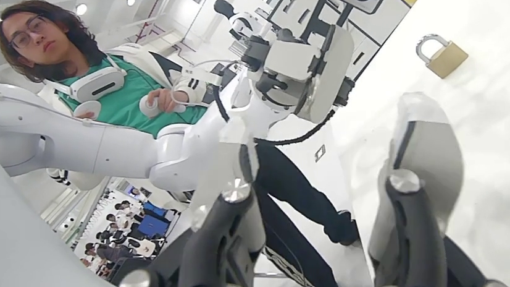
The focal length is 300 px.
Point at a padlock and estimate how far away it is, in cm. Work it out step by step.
Location: (449, 56)
Edges: (427, 65), (450, 42)
Size in the image = sqrt((450 - 427)^2 + (65 - 42)^2) = 33 px
Physical size: about 4.1 cm
Depth = focal length * physical size / size in the image = 300 * 4.1 / 33 = 37.3 cm
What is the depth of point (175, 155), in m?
0.531
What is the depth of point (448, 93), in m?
0.378
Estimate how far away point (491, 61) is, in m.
0.339
